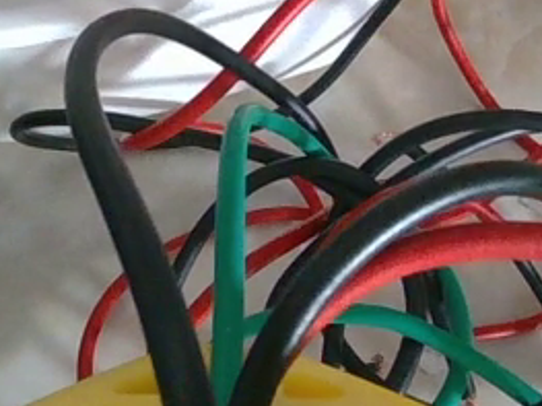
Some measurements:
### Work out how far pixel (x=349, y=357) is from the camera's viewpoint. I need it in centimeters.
~17.1 cm.

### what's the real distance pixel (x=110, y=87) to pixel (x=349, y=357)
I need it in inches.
~2.9 in.

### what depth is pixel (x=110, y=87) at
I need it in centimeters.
~16.3 cm.

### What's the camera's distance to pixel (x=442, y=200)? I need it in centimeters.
~7.8 cm.

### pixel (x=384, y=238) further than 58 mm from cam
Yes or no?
Yes.

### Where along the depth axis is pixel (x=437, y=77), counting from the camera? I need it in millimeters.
~219 mm.

